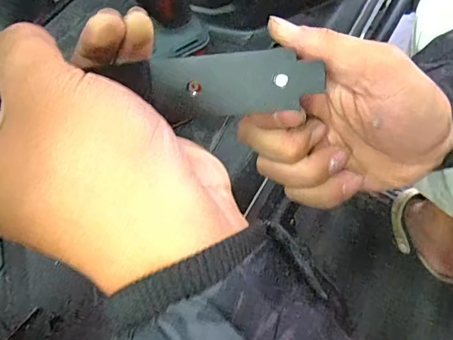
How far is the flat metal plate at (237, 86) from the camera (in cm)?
20.5
